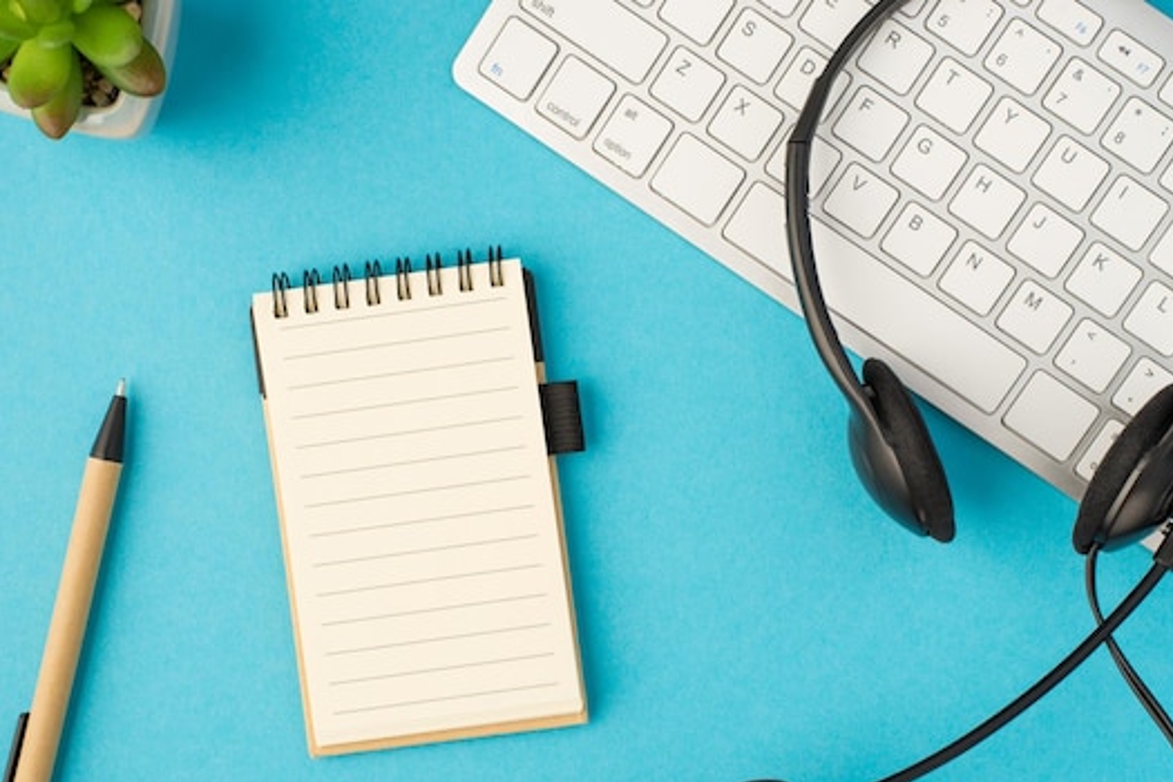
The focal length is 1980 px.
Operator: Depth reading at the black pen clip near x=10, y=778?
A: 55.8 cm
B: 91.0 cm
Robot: A
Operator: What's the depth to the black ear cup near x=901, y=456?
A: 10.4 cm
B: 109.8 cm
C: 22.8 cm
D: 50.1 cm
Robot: D
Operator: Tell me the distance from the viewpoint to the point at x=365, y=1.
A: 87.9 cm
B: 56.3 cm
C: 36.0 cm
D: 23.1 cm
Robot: B
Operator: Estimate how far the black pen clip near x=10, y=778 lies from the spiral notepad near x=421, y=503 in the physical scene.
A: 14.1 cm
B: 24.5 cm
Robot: A
